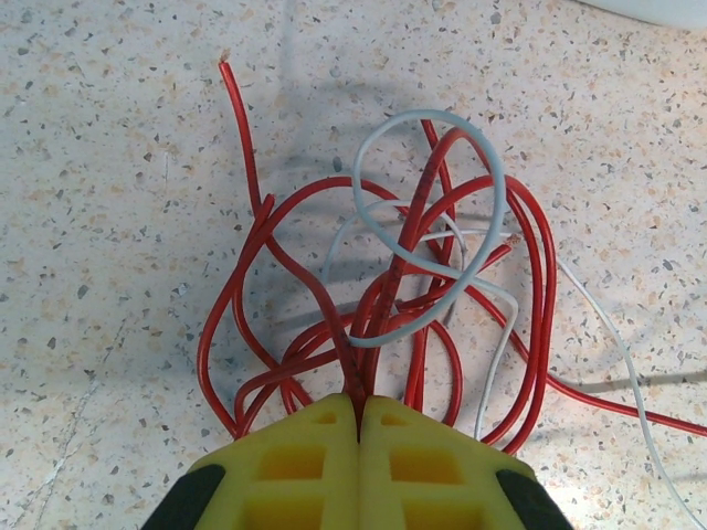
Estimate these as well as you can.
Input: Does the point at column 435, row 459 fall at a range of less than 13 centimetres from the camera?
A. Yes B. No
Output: A.
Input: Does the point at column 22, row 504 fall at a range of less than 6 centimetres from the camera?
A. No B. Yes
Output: A.
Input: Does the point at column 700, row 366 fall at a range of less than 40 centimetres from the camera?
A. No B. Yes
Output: B.
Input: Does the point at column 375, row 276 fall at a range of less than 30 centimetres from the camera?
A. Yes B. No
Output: A.
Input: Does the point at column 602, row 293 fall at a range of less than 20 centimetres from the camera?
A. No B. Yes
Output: B.
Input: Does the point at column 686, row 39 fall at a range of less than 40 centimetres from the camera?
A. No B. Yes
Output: B.
